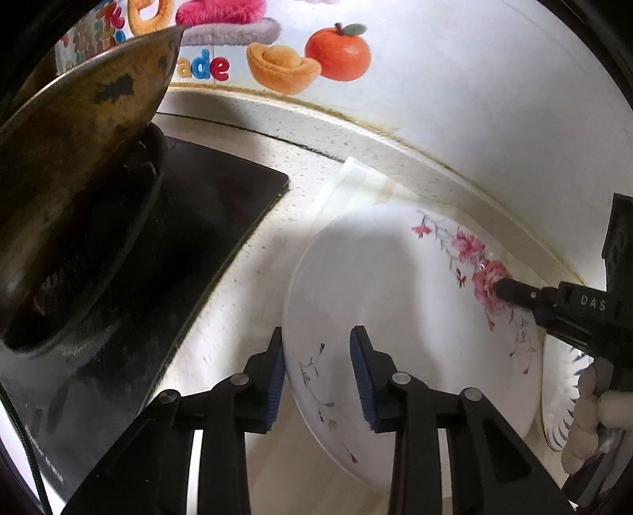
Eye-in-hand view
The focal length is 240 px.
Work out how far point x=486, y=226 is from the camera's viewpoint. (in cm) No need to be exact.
24 cm
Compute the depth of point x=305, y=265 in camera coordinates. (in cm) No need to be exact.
14 cm
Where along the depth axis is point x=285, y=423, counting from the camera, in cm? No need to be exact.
13 cm
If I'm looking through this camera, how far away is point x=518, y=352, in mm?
152 mm
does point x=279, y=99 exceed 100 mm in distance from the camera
yes
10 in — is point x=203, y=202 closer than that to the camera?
yes
